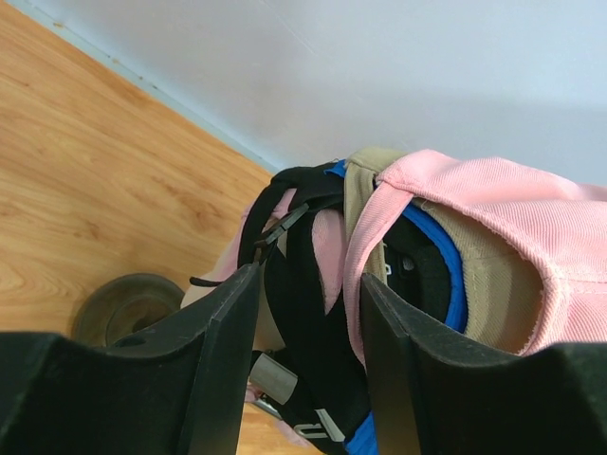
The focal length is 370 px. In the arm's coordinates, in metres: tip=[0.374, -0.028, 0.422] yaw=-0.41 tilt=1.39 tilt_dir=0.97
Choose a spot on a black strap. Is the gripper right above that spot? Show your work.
Black strap: at (303, 313)
Spot straight below the gripper: (273, 286)
Error right in the picture ≈ 0.011 m
Error up in the picture ≈ -0.012 m
Picture right, in the arm's axes = (cos(yaw), sin(yaw)) = (cos(-0.41), sin(-0.41)) = (0.917, -0.399)
Picture up, in the arm's axes = (-sin(yaw), cos(yaw)) = (0.399, 0.917)
Move = error right × picture right + error up × picture up = 0.011 × (0.917, -0.399) + (-0.012) × (0.399, 0.917) = (0.005, -0.015) m
Target = tip + move = (0.374, -0.028) + (0.005, -0.015) = (0.379, -0.043) m
Distance to move = √(0.005² + (-0.015)²) = 0.016 m
Lined up (within 0.02 m)? 0.016 < 0.02, so yes
